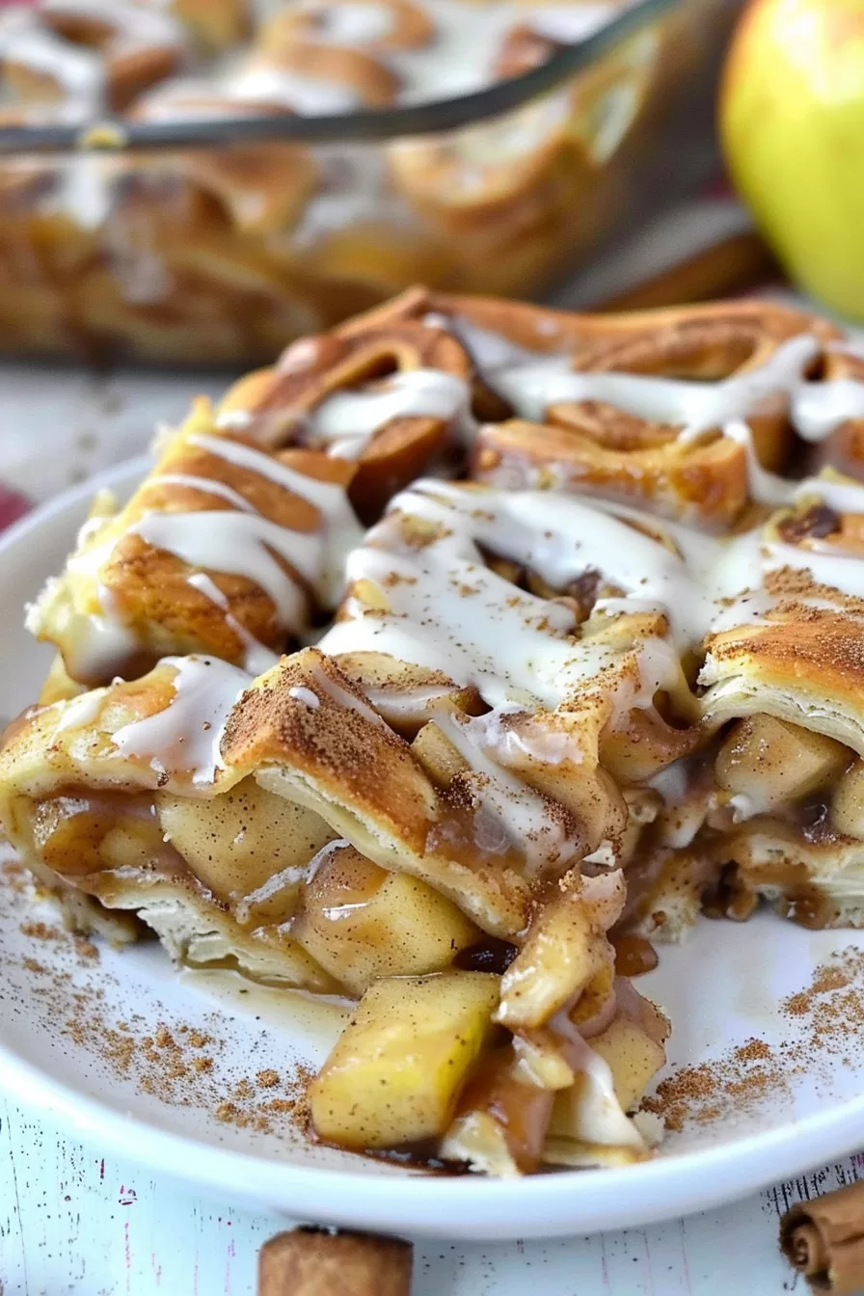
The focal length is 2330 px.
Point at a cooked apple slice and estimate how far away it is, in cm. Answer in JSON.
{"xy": [403, 1059], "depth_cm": 33.2}
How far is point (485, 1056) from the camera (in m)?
0.339
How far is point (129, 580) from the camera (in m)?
0.384
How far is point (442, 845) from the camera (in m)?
0.350
